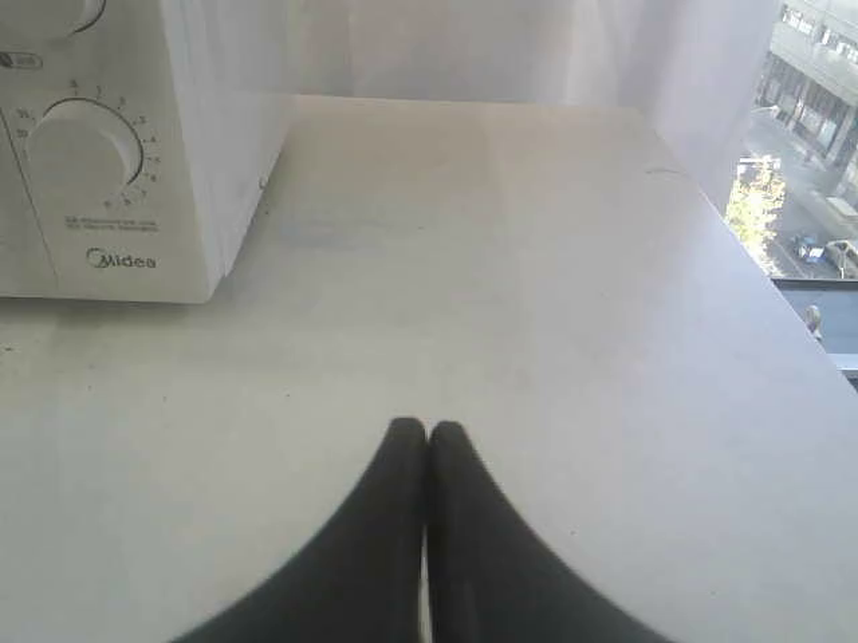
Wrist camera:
<question>For alignment with the microwave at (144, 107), would you move the gripper left or right?</question>
<answer>Left</answer>
<question>Going 400 mm along the direction the fingers point: short of the microwave still?</question>
<answer>No</answer>
<question>For pointing straight at the microwave, is the needed shift up or down in the camera frame?</question>
<answer>Up</answer>
